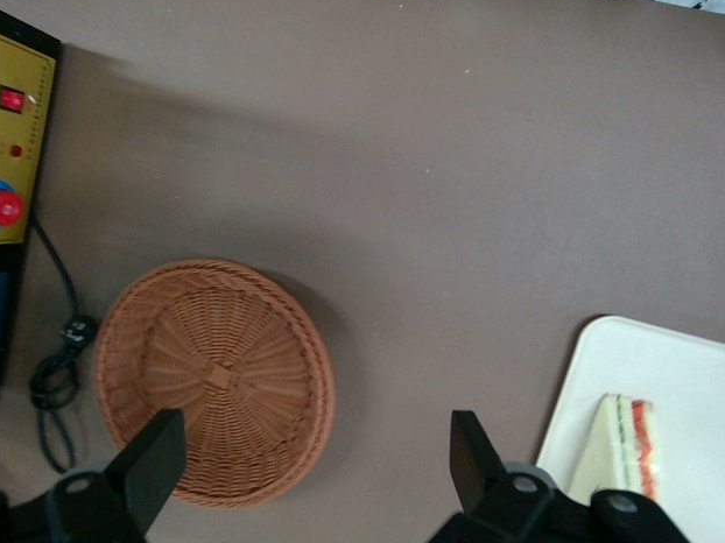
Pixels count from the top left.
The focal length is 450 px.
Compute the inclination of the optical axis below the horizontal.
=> 80 degrees.
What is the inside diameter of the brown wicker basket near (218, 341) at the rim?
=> 26.9 centimeters.
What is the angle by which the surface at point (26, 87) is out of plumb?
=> 3 degrees.
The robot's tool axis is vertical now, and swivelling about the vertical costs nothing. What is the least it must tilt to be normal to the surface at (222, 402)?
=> 2 degrees.
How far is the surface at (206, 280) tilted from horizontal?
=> 58 degrees.
